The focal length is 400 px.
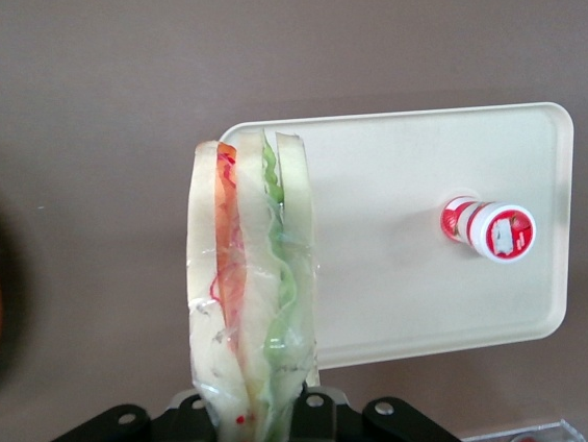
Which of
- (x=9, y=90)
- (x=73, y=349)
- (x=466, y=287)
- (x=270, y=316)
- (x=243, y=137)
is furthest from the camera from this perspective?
(x=466, y=287)

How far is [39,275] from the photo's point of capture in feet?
1.29

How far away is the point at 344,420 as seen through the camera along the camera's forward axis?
0.366 feet

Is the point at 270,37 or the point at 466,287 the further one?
the point at 466,287

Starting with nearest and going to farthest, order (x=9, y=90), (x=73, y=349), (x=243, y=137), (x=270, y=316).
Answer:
(x=270, y=316), (x=243, y=137), (x=9, y=90), (x=73, y=349)

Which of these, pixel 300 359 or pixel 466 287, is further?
pixel 466 287

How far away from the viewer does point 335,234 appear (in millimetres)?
423

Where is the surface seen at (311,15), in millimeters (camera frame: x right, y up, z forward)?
(17, 198, 388)

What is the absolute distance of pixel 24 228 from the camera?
0.38 m

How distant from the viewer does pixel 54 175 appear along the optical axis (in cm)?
38.1

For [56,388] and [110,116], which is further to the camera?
[56,388]

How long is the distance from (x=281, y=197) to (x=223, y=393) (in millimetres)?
74

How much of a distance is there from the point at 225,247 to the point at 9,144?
34.8 centimetres

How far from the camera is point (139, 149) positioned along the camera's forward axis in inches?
15.25

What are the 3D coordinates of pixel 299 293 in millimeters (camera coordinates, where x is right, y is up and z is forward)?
(2, -23, 130)

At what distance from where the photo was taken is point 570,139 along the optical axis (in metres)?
0.44

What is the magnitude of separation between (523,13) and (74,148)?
469 mm

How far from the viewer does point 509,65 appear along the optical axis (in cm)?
42.1

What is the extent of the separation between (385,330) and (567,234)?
0.770 ft

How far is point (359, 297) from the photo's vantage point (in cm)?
43.8

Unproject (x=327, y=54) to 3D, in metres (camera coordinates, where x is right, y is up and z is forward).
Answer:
(0.033, 0.163, 0.396)

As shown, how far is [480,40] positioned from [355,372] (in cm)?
37.8

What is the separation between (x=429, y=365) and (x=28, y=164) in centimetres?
47.1
